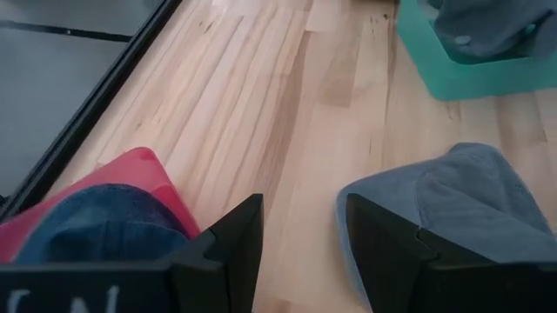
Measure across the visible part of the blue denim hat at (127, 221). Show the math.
Physical span ≈ 11.1 cm
Edges: (38, 225), (176, 220)
Span in pixels = √((176 - 38)² + (225 - 220)²) = 138 px
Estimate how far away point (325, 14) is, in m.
0.481
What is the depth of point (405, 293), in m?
0.067
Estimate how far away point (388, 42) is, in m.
0.435
